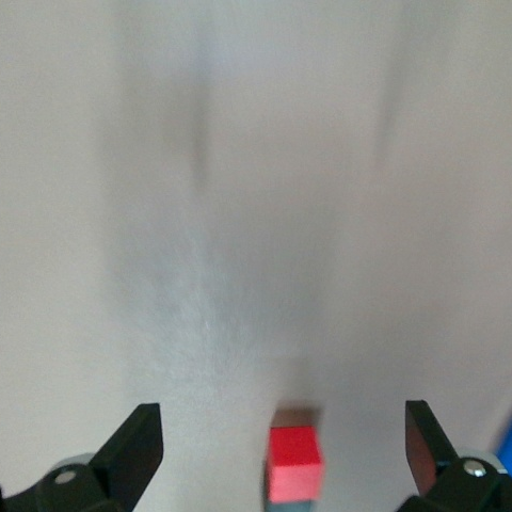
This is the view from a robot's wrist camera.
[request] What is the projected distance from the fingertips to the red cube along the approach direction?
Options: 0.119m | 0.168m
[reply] 0.119m
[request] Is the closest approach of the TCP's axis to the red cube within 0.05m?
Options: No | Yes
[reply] No
